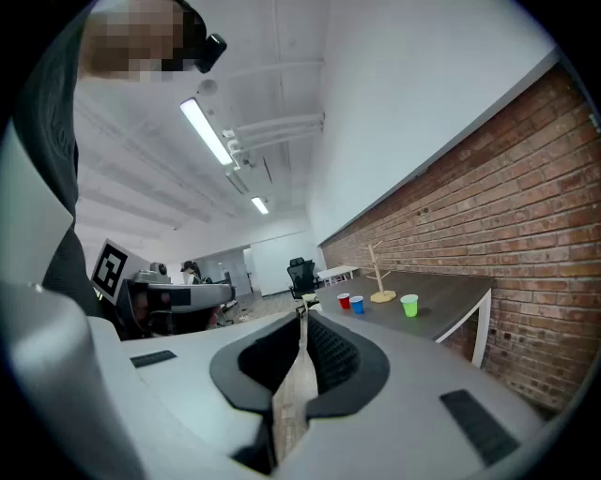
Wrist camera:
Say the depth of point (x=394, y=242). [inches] 47.2 in from the camera.
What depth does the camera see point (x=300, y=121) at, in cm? Roughly 152.7 cm from the viewpoint.
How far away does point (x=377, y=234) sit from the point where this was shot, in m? It's about 1.475 m away.
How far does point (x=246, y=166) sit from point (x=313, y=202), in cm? Roughly 209.4 cm in a straight line.
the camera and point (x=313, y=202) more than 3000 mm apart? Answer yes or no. yes
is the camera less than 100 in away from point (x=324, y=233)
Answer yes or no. no
